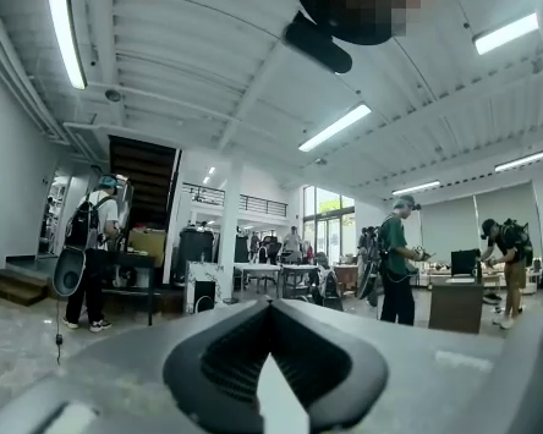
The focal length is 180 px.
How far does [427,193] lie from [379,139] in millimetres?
3388

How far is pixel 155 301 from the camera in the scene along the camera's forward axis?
2.168 meters

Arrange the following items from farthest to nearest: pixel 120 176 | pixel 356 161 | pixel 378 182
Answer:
pixel 378 182
pixel 356 161
pixel 120 176

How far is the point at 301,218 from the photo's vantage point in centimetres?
546.1

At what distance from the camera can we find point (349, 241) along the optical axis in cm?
468.1

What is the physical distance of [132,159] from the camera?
9.359 ft

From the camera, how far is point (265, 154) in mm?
3396

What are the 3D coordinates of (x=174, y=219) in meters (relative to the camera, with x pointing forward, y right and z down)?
(2.732, -1.555, 0.052)

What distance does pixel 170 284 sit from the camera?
8.403 ft

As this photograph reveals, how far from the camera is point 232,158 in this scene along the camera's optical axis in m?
3.063

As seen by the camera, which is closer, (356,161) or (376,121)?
(376,121)

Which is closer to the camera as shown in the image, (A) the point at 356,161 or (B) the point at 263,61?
(B) the point at 263,61

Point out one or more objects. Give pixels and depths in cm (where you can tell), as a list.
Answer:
- dark staircase (147, 164): 299.2 cm
- white ribbed ceiling (186, 10)

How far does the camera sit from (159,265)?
229.8 cm

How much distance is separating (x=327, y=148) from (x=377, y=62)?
173.8cm

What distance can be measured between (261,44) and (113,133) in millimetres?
2602

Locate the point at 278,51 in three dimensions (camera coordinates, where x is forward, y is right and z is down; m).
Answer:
(1.285, 0.072, -1.466)

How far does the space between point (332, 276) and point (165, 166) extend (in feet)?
11.751
